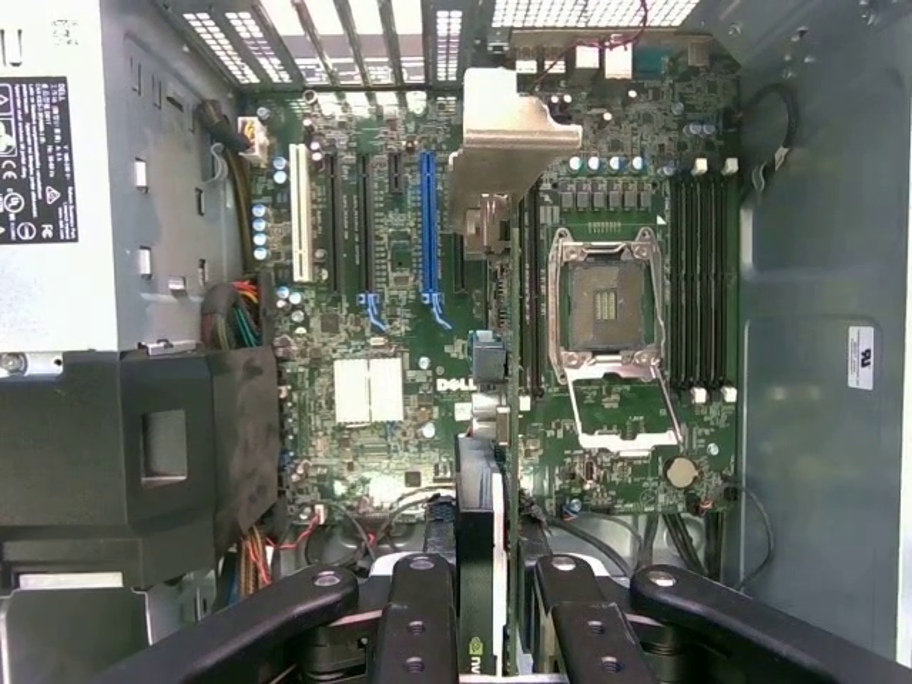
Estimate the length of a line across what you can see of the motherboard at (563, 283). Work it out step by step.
Physical size ≈ 30.1 cm
Opposite edges: (276, 288), (735, 281)
Apparent size = √((735 − 276)² + (288 − 281)²) = 459 px
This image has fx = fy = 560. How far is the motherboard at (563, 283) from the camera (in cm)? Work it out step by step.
Depth = focal length × physical size ÷ apparent size = 560 × 30.1 ÷ 459 = 36.7 cm
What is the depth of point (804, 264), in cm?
31.0
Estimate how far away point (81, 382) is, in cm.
22.1
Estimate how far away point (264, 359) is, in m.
0.325
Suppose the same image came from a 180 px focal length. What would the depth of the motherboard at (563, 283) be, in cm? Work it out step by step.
Depth = focal length × physical size ÷ apparent size = 180 × 30.1 ÷ 459 = 11.8 cm
